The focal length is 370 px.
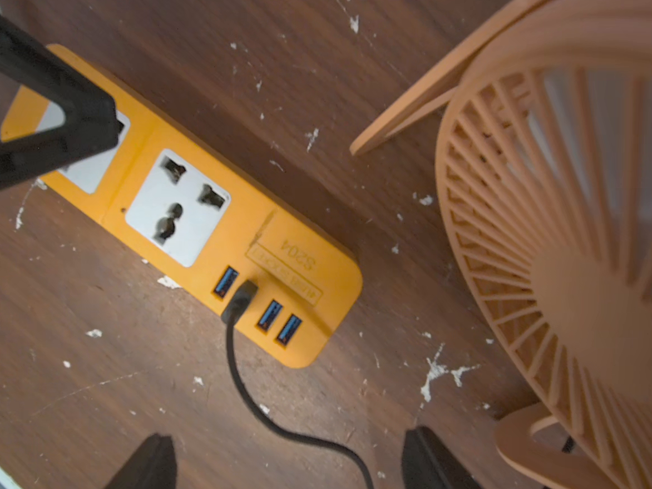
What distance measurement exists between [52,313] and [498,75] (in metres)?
0.212

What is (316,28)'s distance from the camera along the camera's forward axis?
0.550 feet

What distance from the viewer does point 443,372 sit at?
0.185 metres

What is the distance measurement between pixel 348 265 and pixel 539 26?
9.0 centimetres

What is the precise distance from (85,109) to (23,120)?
0.064 meters

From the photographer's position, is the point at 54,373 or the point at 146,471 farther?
the point at 54,373

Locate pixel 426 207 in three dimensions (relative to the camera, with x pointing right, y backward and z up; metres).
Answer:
(0.044, -0.177, 0.016)

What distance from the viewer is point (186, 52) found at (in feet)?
0.544

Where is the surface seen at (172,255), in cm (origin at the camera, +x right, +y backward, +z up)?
(-6.2, -14.3, -0.4)

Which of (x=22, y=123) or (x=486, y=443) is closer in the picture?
(x=22, y=123)

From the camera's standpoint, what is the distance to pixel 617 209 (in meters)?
0.080

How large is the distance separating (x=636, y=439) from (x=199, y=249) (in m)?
0.139

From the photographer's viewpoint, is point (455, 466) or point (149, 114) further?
point (149, 114)

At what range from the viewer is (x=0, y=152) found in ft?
0.261

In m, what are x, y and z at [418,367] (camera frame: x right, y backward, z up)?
(0.042, -0.184, -0.054)

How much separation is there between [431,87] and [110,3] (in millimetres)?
154

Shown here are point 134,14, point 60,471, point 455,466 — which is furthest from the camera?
point 60,471

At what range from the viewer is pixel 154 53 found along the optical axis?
16.5 cm

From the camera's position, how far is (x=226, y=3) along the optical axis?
16.5 cm

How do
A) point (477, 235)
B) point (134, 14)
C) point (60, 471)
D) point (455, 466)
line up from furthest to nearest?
point (60, 471) → point (134, 14) → point (477, 235) → point (455, 466)

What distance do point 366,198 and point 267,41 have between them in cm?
8.1

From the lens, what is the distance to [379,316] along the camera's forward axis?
0.182 meters

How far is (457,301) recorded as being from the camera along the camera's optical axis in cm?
18.2
